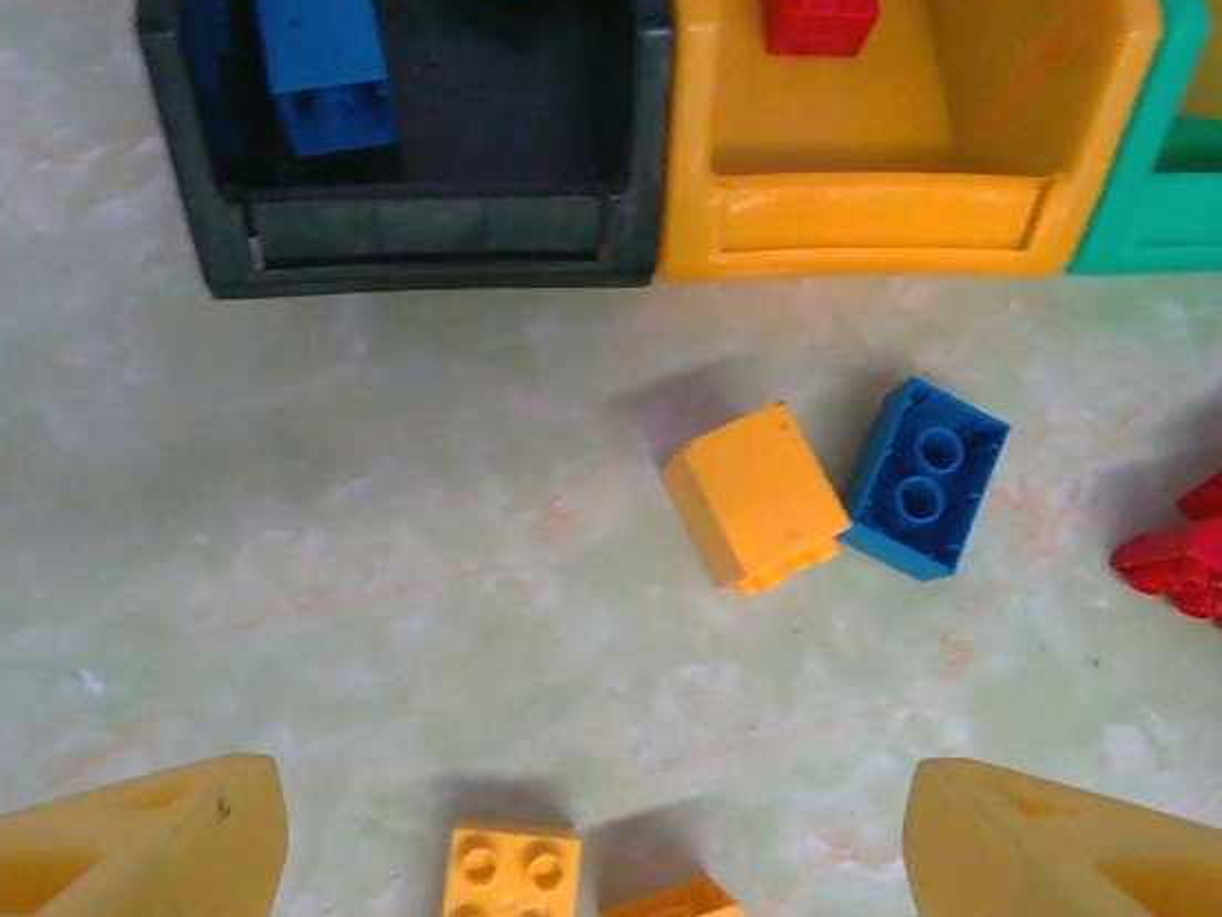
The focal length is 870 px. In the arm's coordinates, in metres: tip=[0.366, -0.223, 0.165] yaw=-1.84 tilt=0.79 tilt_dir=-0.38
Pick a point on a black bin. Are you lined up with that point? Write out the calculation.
Black bin: pixel (432, 242)
Where the gripper would land if lowered straight down: (537, 726)
Offset right in the picture: about -0.032 m
Offset up in the picture: about 0.123 m
Picture right, in the arm's axes = (cos(yaw), sin(yaw)) = (cos(-1.84), sin(-1.84)) = (-0.266, -0.964)
Picture up, in the arm's axes = (-sin(yaw), cos(yaw)) = (0.964, -0.266)
Move = offset right * picture right + offset up * picture up = -0.032 * (-0.266, -0.964) + 0.123 * (0.964, -0.266) = (0.127, -0.002) m
Goal = tip + move = (0.366, -0.223) + (0.127, -0.002) = (0.493, -0.225) m
Distance to move = sqrt(0.127^2 + (-0.002)^2) = 0.127 m
Lined up (within 0.02 m)? 0.127 >= 0.02, so no
